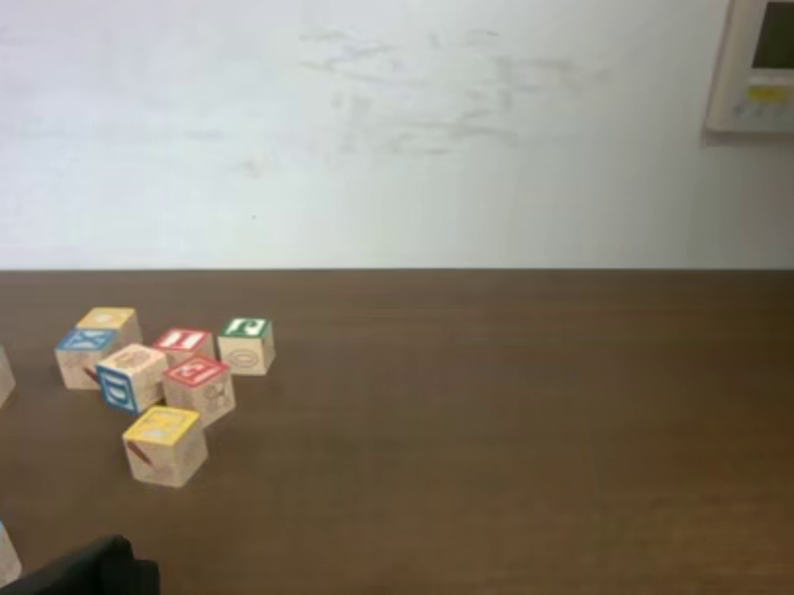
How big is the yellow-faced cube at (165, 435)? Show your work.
Physical span ≈ 4.2 cm
Edge pixels: (165, 408), (165, 484)
Span in the image = 484 - 408 = 76 px
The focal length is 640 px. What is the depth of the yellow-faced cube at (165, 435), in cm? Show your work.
Depth = focal length · physical span / span in the image = 640 · 4.2 / 76 = 35.4 cm
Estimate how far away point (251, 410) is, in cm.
41.7
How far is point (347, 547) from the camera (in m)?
0.321
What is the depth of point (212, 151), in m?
0.557
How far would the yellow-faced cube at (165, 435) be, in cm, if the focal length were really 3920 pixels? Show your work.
Depth = focal length · physical span / span in the image = 3920 · 4.2 / 76 = 216.6 cm
